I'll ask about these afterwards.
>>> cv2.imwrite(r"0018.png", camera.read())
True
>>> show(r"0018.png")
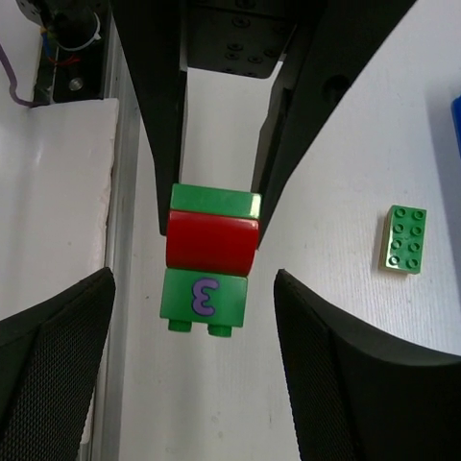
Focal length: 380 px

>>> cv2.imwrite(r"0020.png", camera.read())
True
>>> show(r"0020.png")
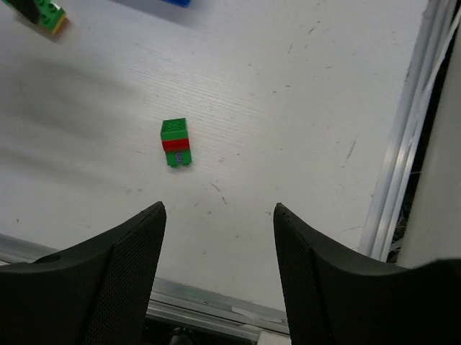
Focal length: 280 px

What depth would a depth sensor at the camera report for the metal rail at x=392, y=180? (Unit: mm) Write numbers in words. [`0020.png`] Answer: Four hundred thirty-six millimetres.
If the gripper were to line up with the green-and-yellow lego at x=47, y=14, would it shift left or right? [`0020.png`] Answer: Left.
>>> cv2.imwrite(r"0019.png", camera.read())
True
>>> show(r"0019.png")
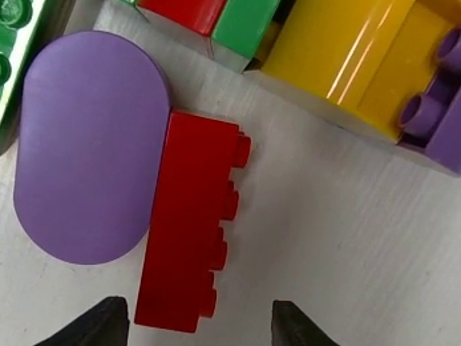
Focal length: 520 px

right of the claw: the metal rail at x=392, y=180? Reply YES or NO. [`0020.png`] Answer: YES.
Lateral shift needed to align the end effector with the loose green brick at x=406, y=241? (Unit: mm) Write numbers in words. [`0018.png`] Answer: Right: one hundred ninety-five millimetres.
